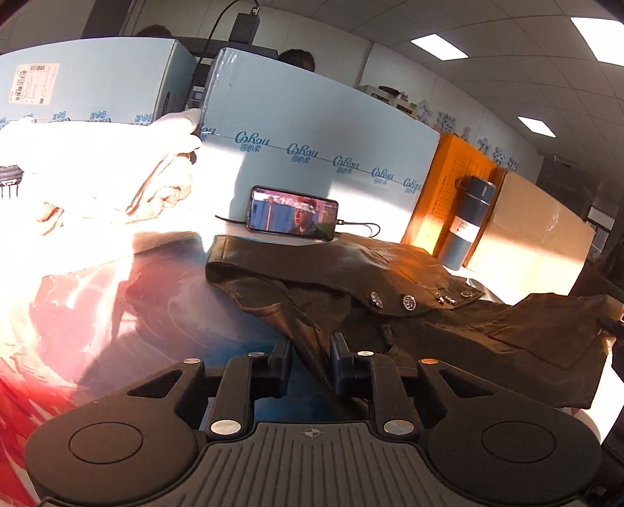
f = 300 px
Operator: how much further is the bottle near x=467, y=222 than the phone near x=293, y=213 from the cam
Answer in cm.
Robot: approximately 10.2 cm
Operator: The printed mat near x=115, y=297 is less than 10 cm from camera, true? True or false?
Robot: false
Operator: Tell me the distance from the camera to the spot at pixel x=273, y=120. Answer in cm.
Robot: approximately 42.6 cm
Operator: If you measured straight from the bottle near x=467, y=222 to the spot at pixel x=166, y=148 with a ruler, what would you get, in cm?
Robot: approximately 60.2 cm
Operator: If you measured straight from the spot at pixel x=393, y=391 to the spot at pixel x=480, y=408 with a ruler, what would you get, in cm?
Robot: approximately 2.5 cm
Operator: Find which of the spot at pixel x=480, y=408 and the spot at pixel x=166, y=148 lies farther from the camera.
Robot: the spot at pixel x=166, y=148
